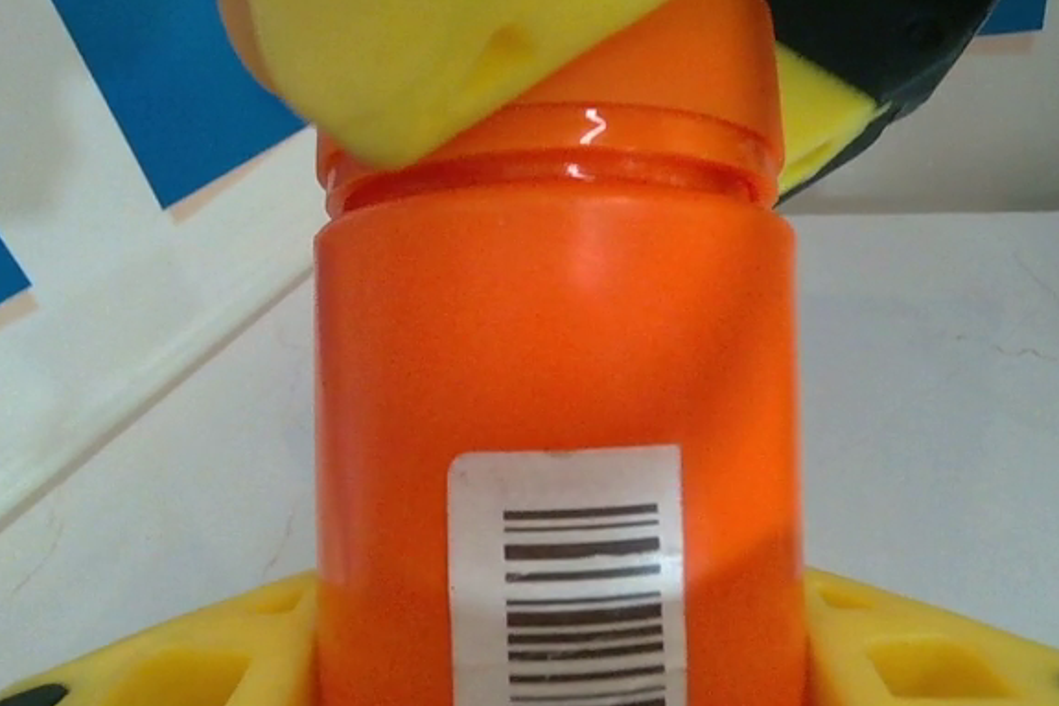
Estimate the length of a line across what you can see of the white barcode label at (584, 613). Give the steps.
Physical size ≈ 1.9 cm
Opposite edges: (451, 617), (683, 611)
Size in pixels = √((683 − 451)² + (617 − 611)²) = 232 px
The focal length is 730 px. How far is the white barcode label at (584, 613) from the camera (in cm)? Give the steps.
Depth = focal length × physical size / size in pixels = 730 × 1.9 / 232 = 6.0 cm
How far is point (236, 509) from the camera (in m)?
0.47
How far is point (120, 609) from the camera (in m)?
0.41
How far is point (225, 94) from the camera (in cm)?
67.0
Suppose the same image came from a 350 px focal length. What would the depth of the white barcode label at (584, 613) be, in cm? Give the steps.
Depth = focal length × physical size / size in pixels = 350 × 1.9 / 232 = 2.9 cm
